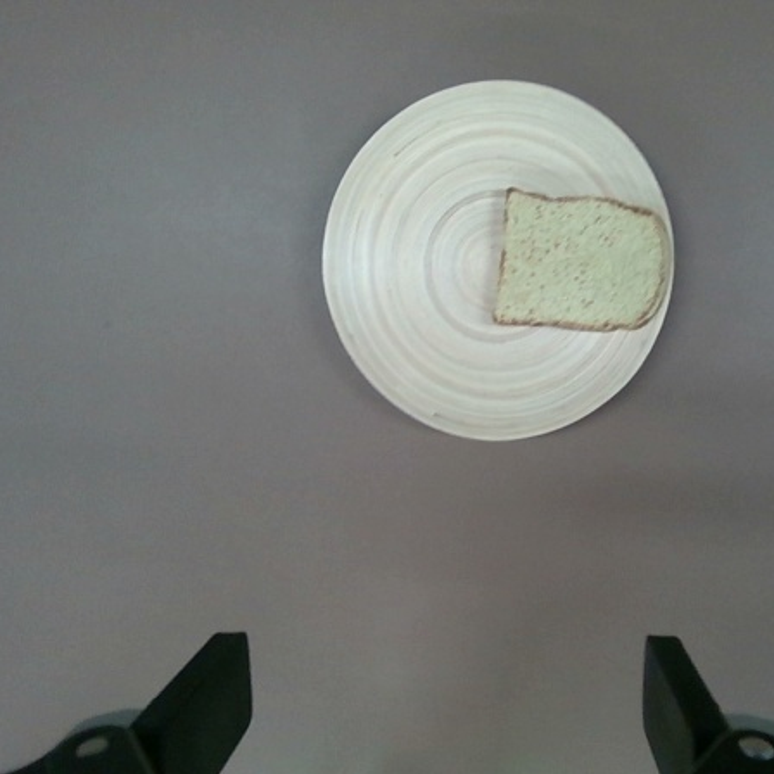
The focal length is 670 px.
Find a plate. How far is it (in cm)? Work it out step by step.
Location: (412, 242)
Opposite edges: (498, 82), (498, 439)
Size in pixels = 439 - 82 = 357 px
True size ≈ 30.4 cm
Depth = focal length * true size / size in pixels = 670 * 30.4 / 357 = 57.1 cm
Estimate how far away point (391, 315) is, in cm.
60.0
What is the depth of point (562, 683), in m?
0.689
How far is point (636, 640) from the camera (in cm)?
67.8
